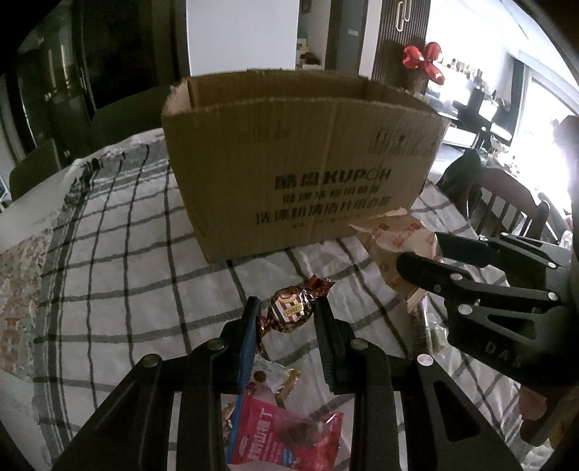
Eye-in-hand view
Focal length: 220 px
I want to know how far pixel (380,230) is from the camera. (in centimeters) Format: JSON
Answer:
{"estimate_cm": 15.1}
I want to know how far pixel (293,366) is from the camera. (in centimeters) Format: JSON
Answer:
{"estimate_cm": 15.9}
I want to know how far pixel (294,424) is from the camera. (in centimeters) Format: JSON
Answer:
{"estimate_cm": 11.5}
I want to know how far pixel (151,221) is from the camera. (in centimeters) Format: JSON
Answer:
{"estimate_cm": 24.8}
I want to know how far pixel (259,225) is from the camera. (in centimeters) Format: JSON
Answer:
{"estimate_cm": 18.6}
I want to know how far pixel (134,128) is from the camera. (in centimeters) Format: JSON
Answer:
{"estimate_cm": 45.3}
